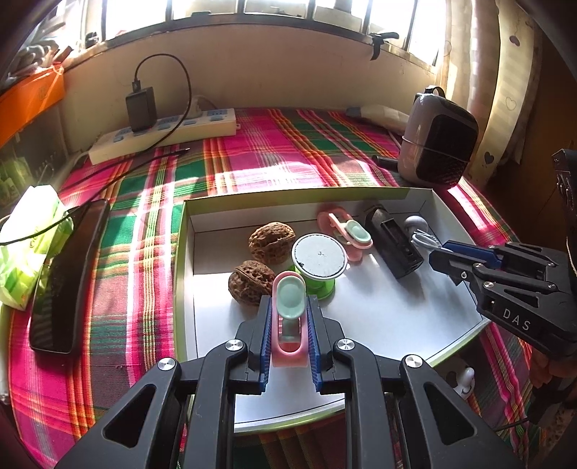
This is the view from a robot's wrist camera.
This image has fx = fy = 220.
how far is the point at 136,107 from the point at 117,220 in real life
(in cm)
~19.8 centimetres.
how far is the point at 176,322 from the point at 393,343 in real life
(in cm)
~13.5 centimetres.
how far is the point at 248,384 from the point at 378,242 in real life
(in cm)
~15.2 centimetres.
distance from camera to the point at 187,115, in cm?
~28.1 centimetres.
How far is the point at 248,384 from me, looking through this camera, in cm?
~6.5 centimetres.
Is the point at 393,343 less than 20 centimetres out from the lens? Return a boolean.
True
